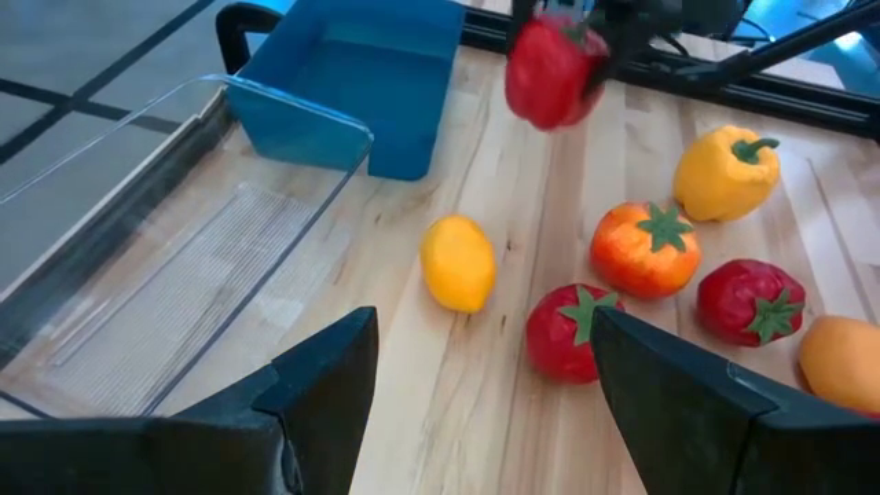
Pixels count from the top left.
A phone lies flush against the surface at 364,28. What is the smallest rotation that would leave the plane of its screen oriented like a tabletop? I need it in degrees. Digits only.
62
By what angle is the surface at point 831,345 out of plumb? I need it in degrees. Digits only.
23
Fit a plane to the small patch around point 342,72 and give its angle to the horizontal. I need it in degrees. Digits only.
1
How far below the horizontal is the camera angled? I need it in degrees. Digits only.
52
